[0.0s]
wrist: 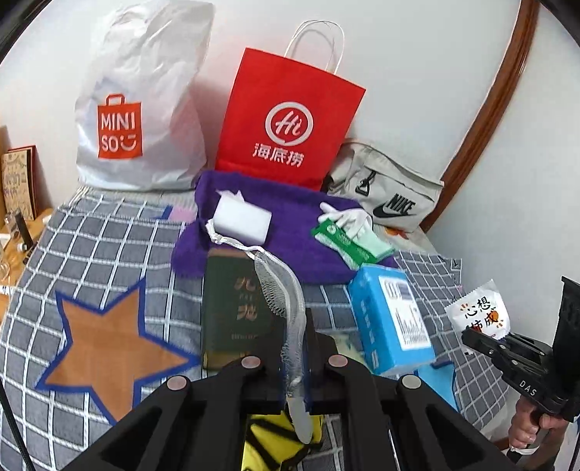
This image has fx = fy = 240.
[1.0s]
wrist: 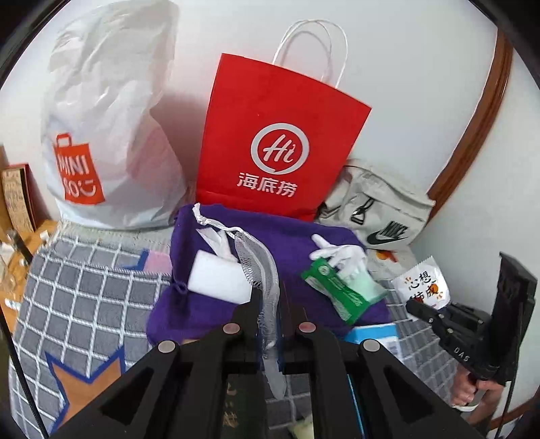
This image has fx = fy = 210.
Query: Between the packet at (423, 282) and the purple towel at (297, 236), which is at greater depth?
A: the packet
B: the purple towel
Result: B
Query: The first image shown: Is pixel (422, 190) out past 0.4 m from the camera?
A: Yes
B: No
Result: A
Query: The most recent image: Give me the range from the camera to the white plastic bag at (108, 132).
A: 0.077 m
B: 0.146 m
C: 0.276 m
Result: B
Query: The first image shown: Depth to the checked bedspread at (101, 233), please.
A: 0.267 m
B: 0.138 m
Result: A
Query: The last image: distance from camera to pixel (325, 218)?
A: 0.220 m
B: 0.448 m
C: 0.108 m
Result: B
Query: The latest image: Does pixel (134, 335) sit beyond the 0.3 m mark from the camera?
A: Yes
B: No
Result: B
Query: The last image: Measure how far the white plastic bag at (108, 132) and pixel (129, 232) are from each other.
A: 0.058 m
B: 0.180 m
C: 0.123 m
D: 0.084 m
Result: B
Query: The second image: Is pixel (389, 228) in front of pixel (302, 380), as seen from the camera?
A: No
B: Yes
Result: A
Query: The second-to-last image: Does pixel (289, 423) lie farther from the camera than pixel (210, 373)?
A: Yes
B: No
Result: B
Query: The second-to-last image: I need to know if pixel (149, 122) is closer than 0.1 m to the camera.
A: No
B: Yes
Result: A
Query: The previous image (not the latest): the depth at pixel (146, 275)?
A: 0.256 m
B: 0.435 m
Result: A
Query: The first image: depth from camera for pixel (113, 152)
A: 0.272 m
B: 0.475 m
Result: A
